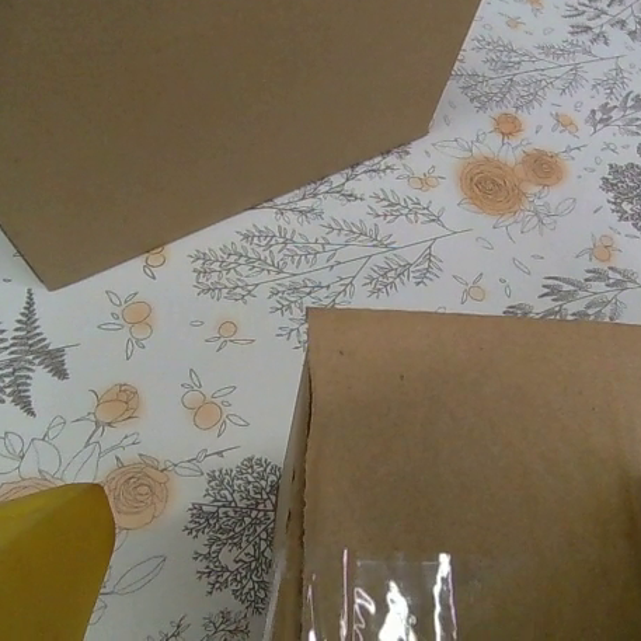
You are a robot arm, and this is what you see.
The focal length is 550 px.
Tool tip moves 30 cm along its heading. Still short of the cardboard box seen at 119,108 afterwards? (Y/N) N.
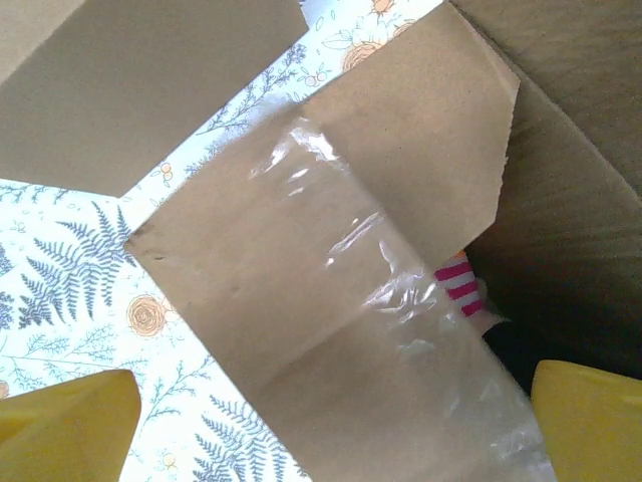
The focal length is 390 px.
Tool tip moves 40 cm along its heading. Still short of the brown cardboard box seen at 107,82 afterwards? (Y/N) N.
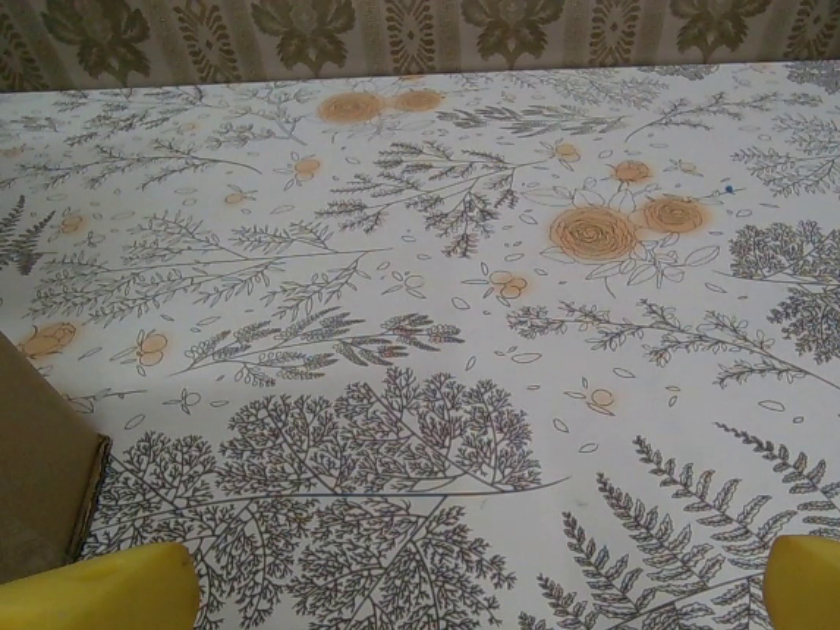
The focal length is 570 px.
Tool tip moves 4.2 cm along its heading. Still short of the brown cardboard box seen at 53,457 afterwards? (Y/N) Y.
